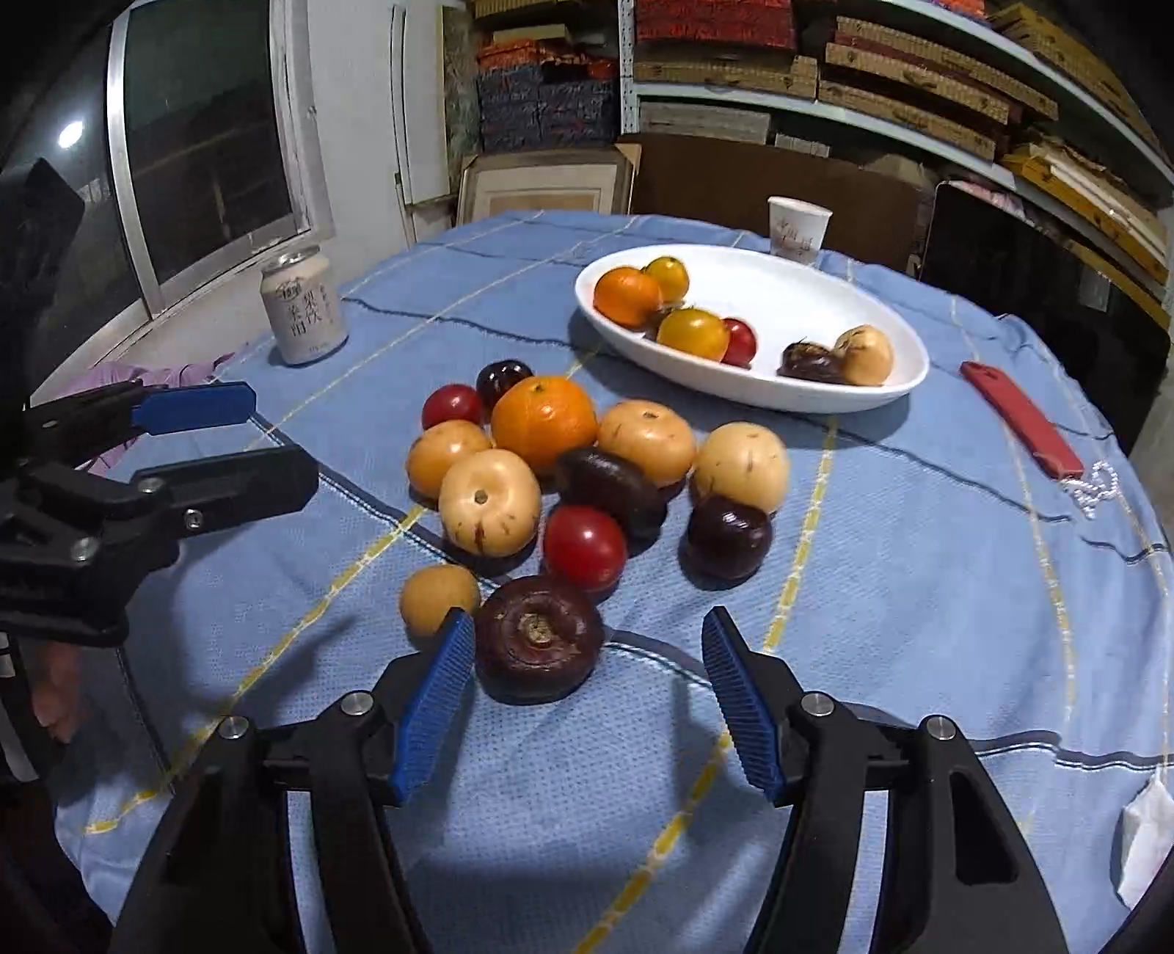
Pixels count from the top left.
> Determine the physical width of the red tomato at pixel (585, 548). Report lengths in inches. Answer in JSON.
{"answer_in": 1.2}
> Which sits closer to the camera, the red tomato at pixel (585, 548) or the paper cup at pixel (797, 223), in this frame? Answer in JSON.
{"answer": "red tomato"}
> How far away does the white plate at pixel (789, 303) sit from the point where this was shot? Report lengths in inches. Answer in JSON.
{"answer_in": 13.3}
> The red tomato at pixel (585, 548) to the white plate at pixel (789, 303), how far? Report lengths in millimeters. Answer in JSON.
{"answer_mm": 315}
